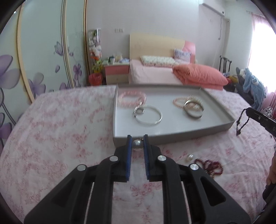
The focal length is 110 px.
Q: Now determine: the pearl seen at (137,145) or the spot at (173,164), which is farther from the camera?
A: the pearl seen at (137,145)
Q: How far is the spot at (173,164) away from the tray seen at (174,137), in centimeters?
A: 12.9 centimeters
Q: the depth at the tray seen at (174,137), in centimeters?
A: 18.6 centimeters
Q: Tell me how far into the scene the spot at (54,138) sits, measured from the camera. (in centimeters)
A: 18.8 centimeters
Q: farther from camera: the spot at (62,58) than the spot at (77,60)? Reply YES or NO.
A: NO
